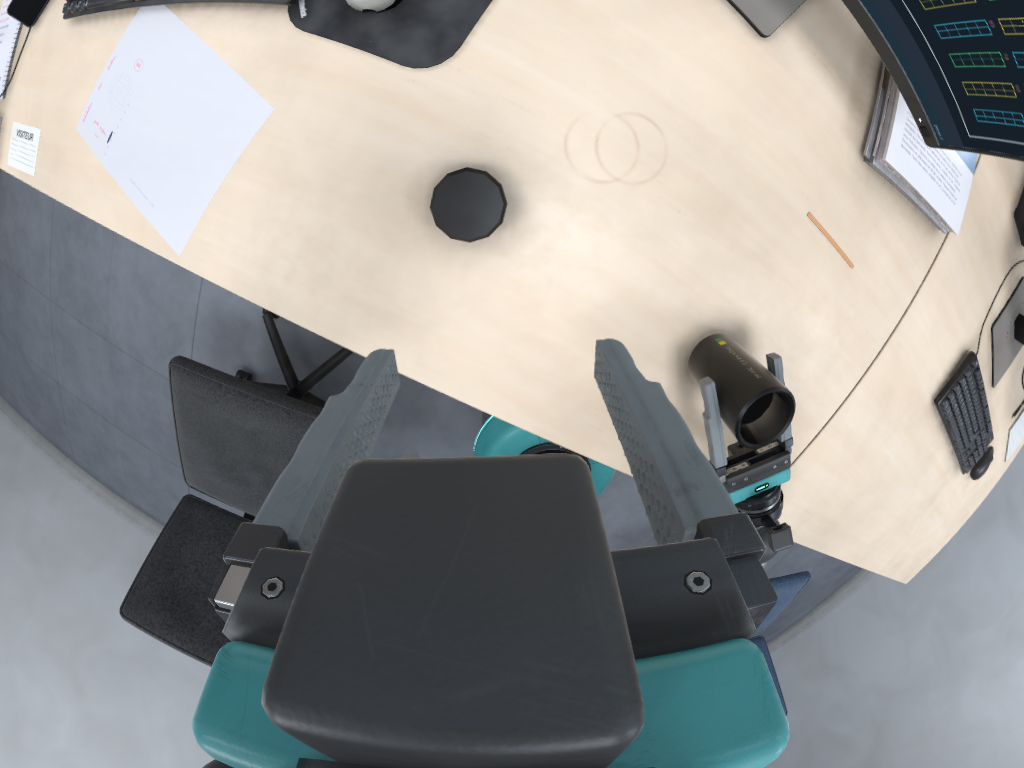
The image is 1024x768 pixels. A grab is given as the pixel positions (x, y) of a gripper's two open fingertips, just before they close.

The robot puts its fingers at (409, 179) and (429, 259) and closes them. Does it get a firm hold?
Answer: No

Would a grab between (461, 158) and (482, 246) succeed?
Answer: Yes

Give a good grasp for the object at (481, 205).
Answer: [[436, 170], [503, 236]]

